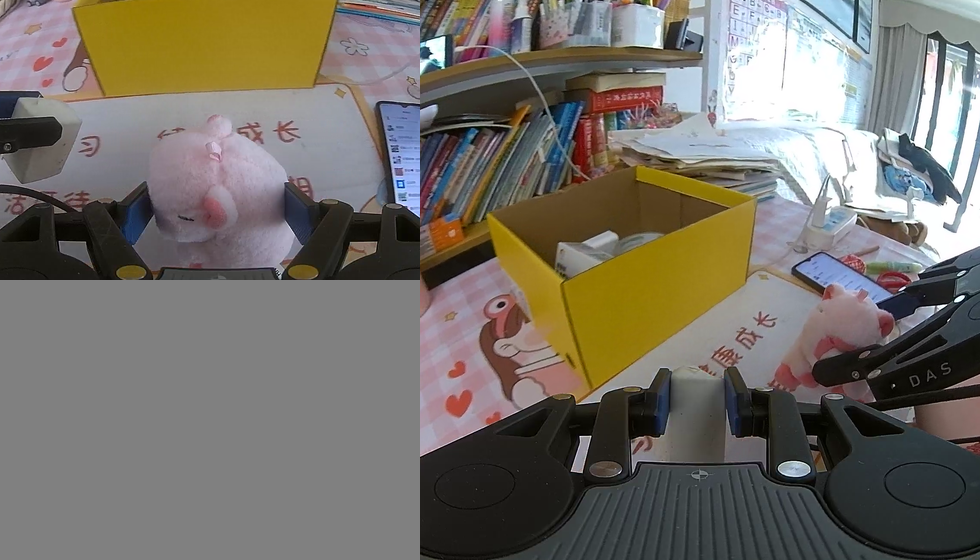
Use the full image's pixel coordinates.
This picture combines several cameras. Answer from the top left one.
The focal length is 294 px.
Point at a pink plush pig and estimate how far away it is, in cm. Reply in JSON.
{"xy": [216, 182], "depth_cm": 10.9}
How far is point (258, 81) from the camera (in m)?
0.31
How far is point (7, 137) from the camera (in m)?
0.12
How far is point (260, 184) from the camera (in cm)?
11.4
